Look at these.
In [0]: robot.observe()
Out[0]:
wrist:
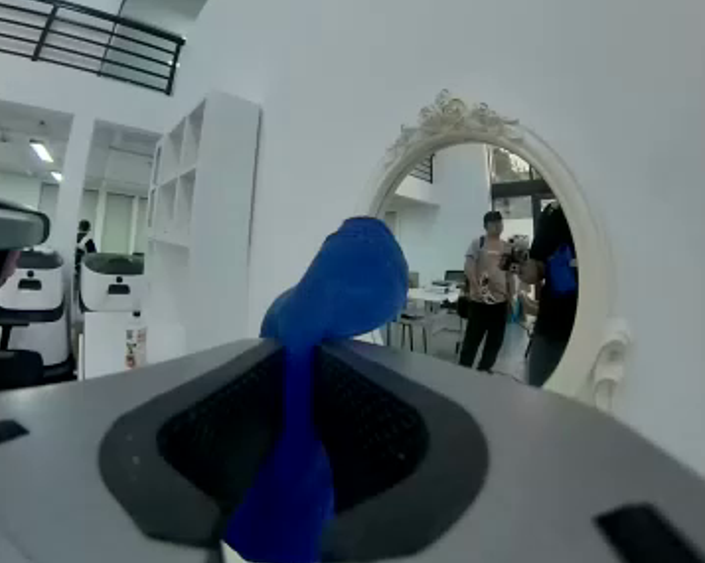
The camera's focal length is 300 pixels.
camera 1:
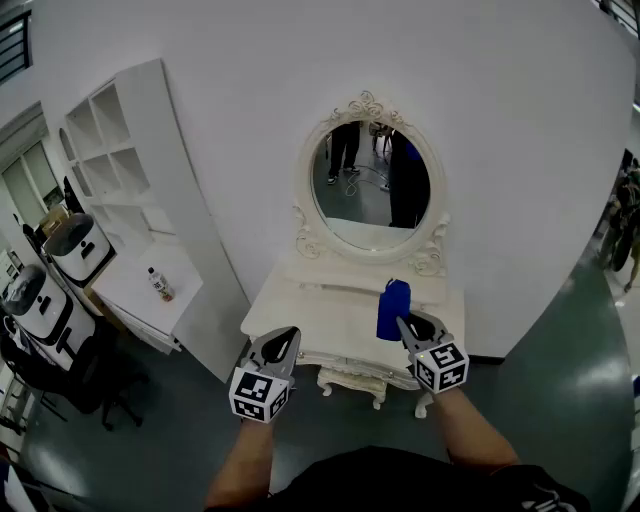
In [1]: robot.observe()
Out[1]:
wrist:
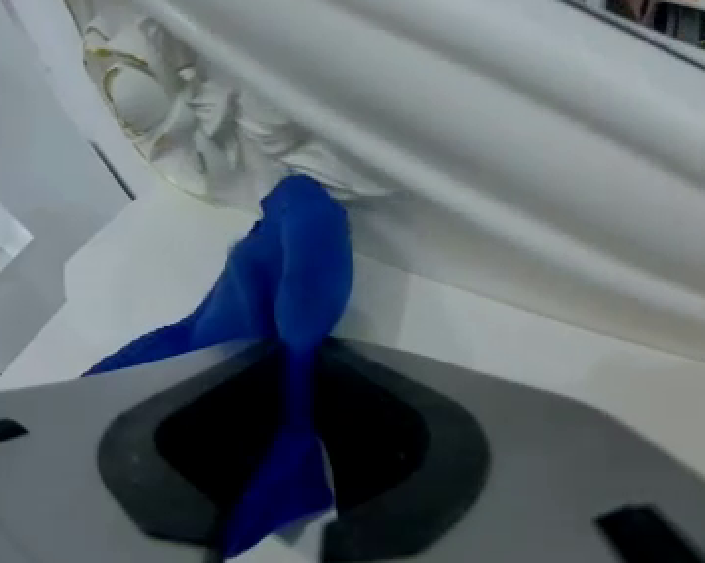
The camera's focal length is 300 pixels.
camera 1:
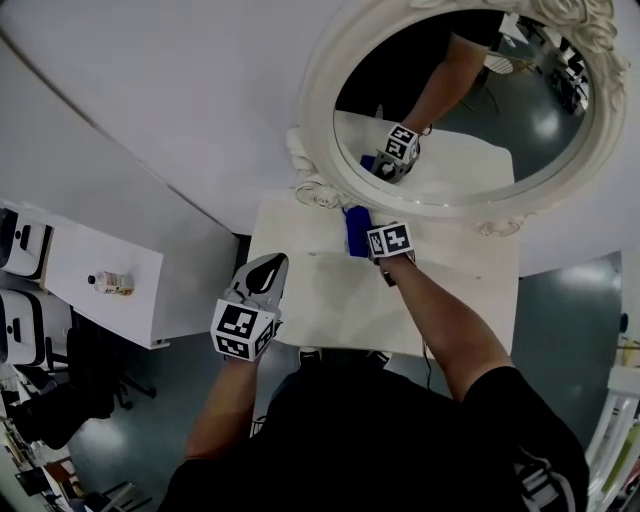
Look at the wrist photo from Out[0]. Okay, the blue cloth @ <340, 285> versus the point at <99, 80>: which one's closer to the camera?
the blue cloth @ <340, 285>
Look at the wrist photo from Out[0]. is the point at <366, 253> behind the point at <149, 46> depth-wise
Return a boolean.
false
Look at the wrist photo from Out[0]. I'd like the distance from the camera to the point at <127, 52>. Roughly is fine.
2.1 m
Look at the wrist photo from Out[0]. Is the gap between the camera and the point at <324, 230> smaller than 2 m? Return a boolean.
true
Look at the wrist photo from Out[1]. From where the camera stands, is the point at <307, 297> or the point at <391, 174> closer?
the point at <391, 174>
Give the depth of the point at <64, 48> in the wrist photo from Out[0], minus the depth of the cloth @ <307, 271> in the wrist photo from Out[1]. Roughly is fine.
1.5 m
